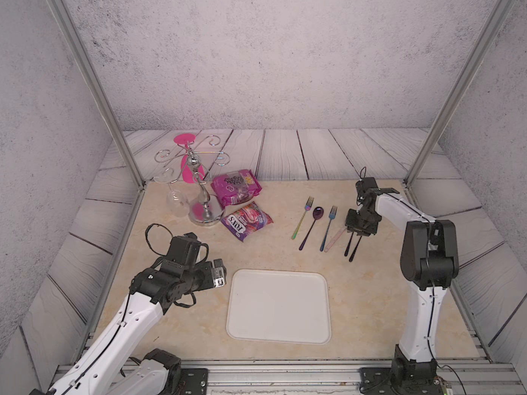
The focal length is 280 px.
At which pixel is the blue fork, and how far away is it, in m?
(333, 211), 1.126 m
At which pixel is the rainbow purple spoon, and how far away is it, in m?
(317, 213), 1.109 m
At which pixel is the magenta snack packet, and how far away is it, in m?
(239, 186), 1.133 m
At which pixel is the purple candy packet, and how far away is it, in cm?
(246, 220), 107.5 cm
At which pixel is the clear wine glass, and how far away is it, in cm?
(178, 204), 94.5 cm
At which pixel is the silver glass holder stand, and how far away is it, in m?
(205, 209), 1.119 m
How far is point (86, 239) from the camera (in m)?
0.890
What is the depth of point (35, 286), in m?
0.690
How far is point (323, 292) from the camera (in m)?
0.911
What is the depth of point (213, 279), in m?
0.696
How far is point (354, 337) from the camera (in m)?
0.823
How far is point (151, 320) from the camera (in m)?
0.509
